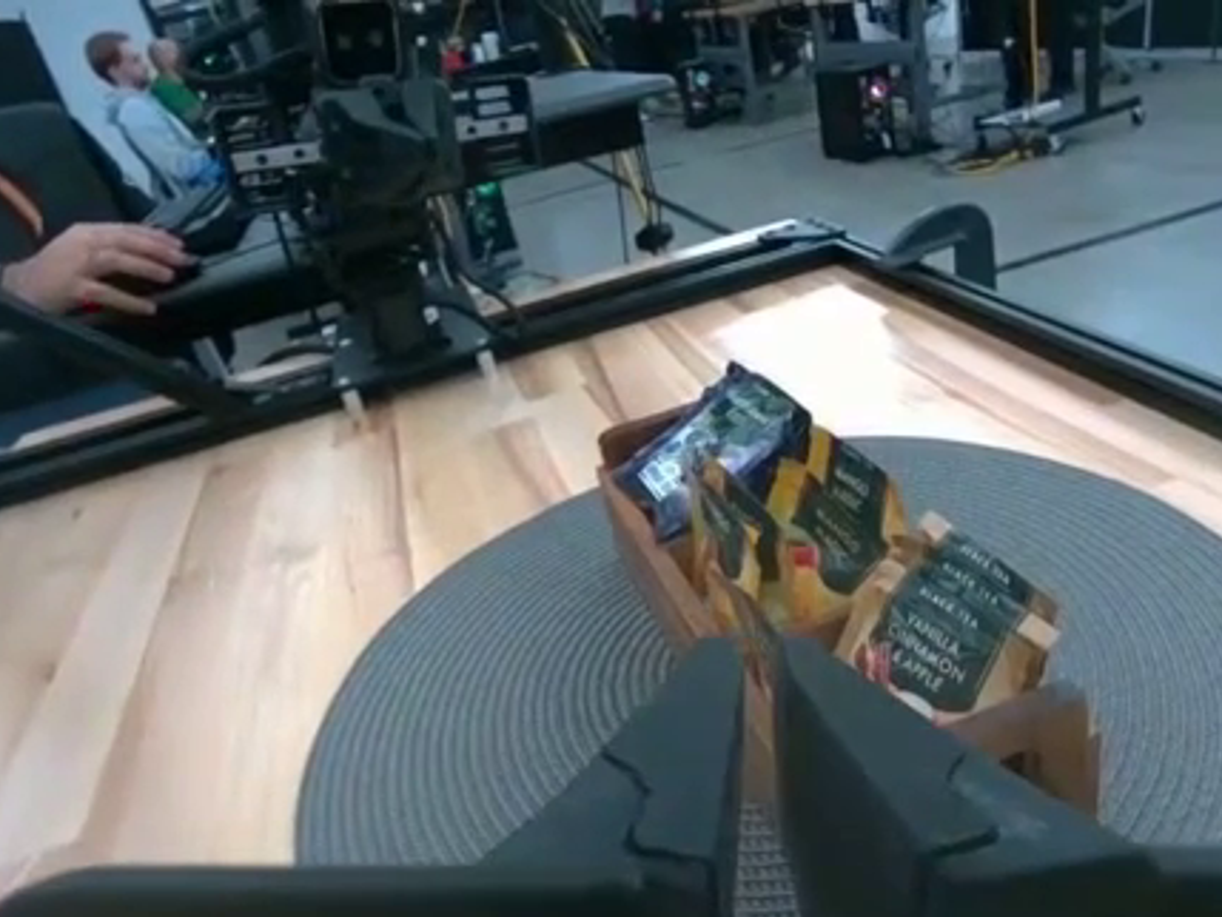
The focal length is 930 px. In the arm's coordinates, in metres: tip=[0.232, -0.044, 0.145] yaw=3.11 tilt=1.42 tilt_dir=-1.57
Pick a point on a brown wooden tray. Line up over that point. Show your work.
Brown wooden tray: pixel (1032, 730)
Spot straight below the gripper: below the picture
Gap right in the picture ≈ 0.063 m
Gap up in the picture ≈ 0.092 m
Picture right, in the arm's axes = (cos(yaw), sin(yaw)) = (cos(3.11), sin(3.11)) = (-1.000, 0.032)
Picture up, in the arm's axes = (-sin(yaw), cos(yaw)) = (-0.032, -1.000)
Move = gap right · picture right + gap up · picture up = 0.063 · (-1.000, 0.032) + 0.092 · (-0.032, -1.000) = (-0.066, -0.090) m
New position = tip + move = (0.232, -0.044) + (-0.066, -0.090) = (0.166, -0.134) m
Length of the move = √((-0.066)² + (-0.090)²) = 0.112 m
Lined up to begin with (within 0.02 m)? 0.112 ≥ 0.02, so no
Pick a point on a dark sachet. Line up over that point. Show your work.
Dark sachet: pixel (742, 428)
Spot straight below the gripper: below the picture
Gap right in the picture ≈ 0.002 m
Gap up in the picture ≈ 0.256 m
Picture right, in the arm's axes = (cos(yaw), sin(yaw)) = (cos(3.11), sin(3.11)) = (-1.000, 0.032)
Picture up, in the arm's axes = (-sin(yaw), cos(yaw)) = (-0.032, -1.000)
Move = gap right · picture right + gap up · picture up = 0.002 · (-1.000, 0.032) + 0.256 · (-0.032, -1.000) = (-0.010, -0.256) m
New position = tip + move = (0.232, -0.044) + (-0.010, -0.256) = (0.222, -0.300) m
Length of the move = √((-0.010)² + (-0.256)²) = 0.256 m
Lined up to begin with (within 0.02 m)? 0.256 ≥ 0.02, so no
